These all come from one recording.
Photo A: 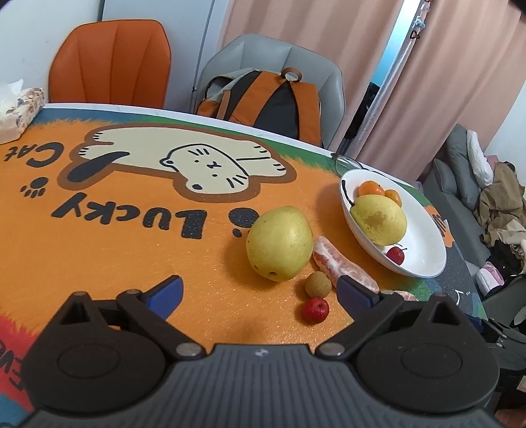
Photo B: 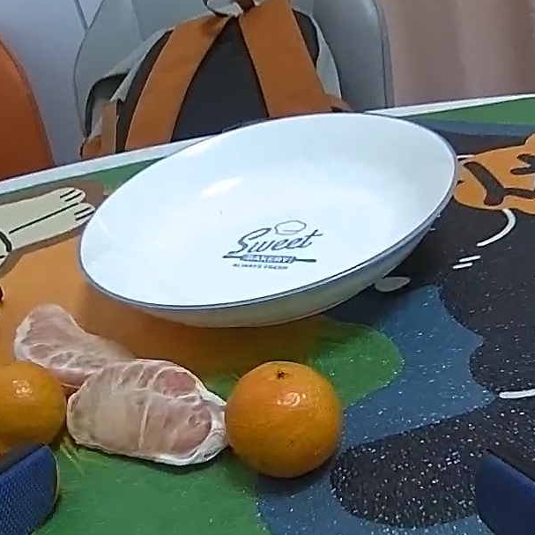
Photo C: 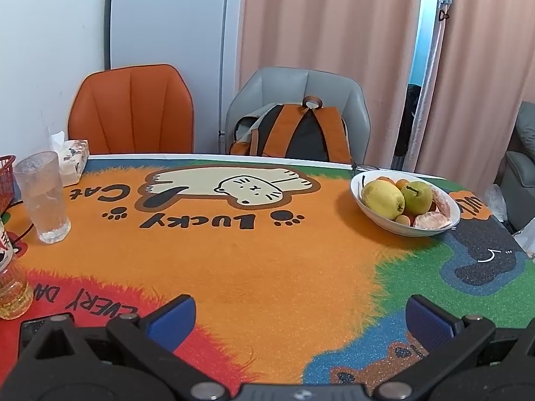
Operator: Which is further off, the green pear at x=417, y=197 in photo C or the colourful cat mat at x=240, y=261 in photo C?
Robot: The green pear
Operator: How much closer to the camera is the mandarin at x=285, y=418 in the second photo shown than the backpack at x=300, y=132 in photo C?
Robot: 71.0 cm
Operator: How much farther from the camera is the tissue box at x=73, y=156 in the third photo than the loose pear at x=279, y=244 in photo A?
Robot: 32.4 cm
